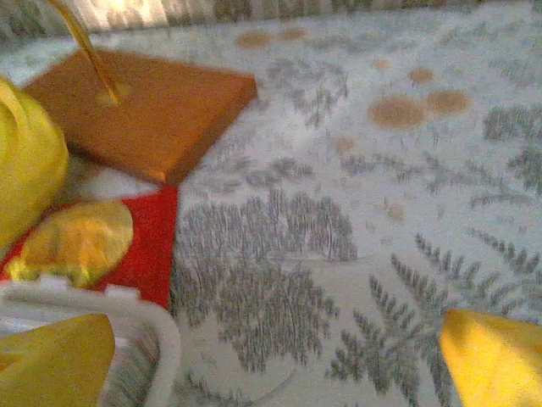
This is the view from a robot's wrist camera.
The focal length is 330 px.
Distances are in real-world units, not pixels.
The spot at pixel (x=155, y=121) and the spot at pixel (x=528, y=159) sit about 26 centimetres from each other.
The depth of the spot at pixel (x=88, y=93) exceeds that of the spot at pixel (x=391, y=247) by 10 centimetres.
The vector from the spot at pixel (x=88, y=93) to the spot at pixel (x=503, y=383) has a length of 33 centimetres.
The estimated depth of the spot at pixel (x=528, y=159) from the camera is 21 centimetres.
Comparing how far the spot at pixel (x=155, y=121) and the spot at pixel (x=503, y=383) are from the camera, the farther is the spot at pixel (x=155, y=121).
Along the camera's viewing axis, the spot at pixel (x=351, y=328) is 16 centimetres out.
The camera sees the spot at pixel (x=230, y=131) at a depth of 26 centimetres.
